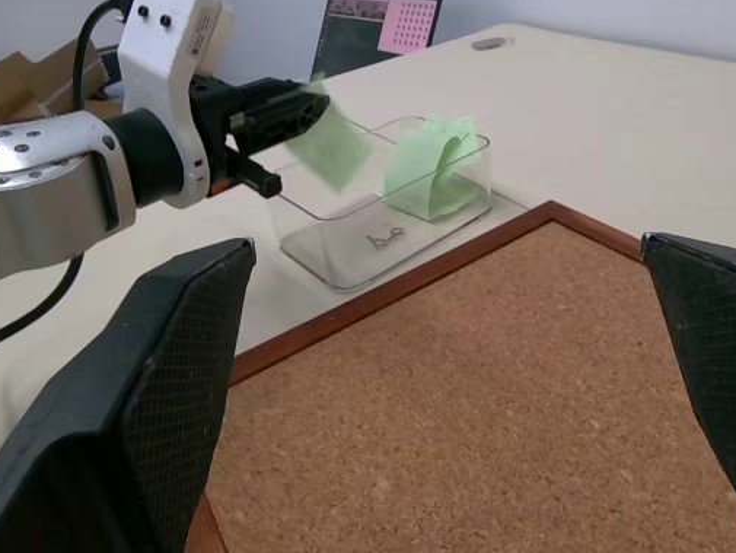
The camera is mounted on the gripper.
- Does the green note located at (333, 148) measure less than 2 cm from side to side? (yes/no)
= no
